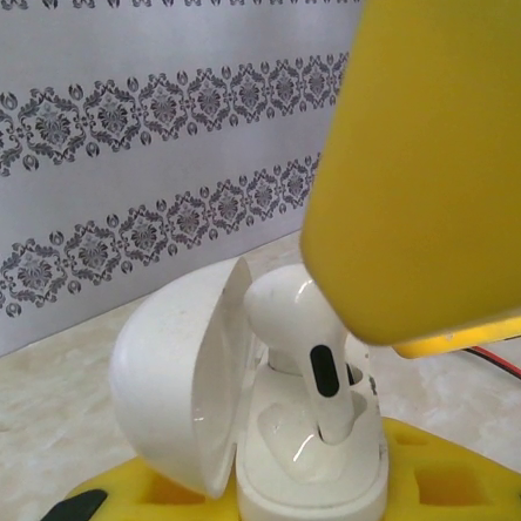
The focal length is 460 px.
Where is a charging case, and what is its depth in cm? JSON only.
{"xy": [203, 406], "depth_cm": 5.6}
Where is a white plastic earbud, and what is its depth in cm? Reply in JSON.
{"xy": [291, 317], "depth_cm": 6.3}
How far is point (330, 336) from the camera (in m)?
0.063
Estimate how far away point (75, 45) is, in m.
0.436
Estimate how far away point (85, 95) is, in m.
0.453
